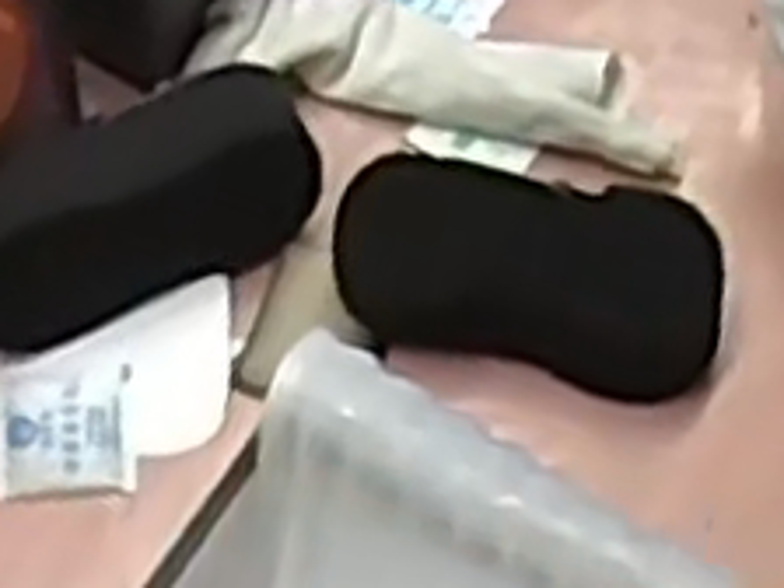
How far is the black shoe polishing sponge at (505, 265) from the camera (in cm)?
71.7
